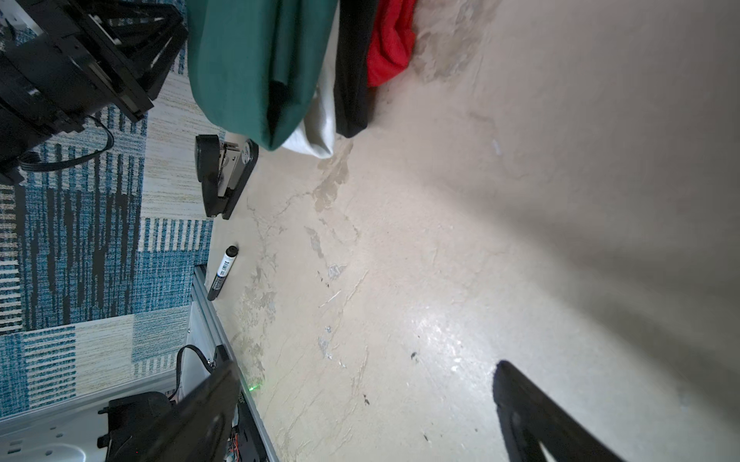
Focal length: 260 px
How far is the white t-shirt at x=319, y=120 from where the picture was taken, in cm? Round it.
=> 17
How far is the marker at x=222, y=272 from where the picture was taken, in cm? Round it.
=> 42
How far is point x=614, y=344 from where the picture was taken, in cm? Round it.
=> 11
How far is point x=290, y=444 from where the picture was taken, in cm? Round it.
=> 29
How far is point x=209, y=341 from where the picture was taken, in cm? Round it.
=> 50
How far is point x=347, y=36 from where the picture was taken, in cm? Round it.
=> 16
